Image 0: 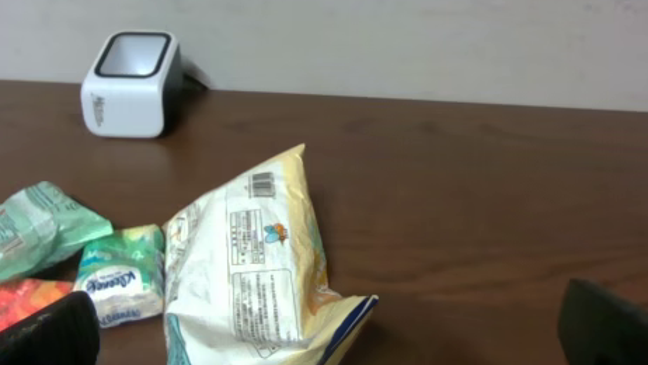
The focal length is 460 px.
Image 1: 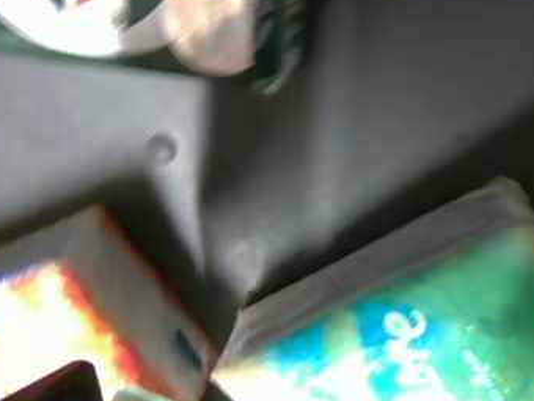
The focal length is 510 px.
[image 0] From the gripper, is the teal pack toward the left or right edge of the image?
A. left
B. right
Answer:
A.
